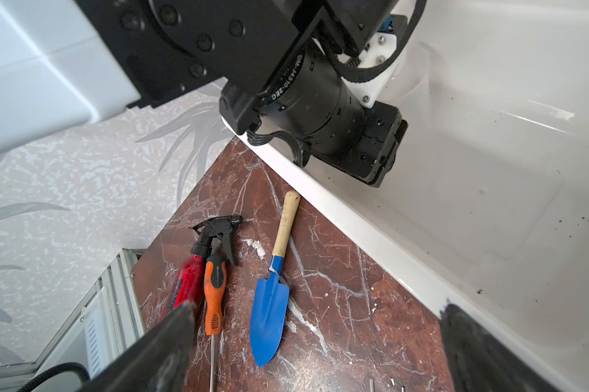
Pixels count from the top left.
Q: how much to nudge the hand left or right for the screwdriver at pixel 215,271
A: Left 5.6 in.
Q: I need the approach-axis distance from the fingertips to the screwdriver at pixel 215,271.
A: Roughly 8.2 in.
